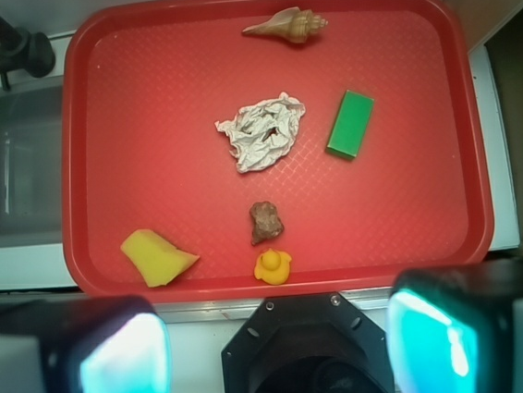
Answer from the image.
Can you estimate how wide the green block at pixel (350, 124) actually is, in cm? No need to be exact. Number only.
3
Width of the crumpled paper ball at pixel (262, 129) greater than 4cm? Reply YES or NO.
YES.
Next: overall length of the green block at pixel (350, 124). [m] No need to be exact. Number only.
0.07
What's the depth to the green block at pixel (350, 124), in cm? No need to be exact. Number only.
33
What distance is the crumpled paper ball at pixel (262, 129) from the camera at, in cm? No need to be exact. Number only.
33
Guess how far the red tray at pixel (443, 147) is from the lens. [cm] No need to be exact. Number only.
34
